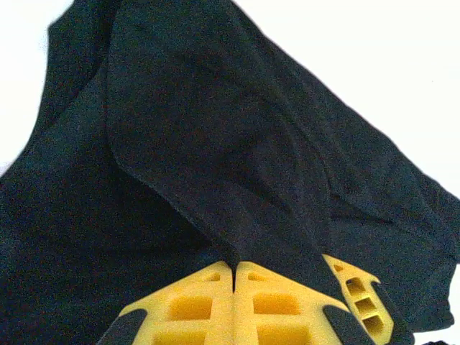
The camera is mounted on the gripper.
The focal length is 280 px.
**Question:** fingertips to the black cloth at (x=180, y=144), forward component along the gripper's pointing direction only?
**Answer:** Approx. 12.9cm

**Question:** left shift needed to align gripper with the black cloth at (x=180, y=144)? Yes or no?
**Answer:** Yes

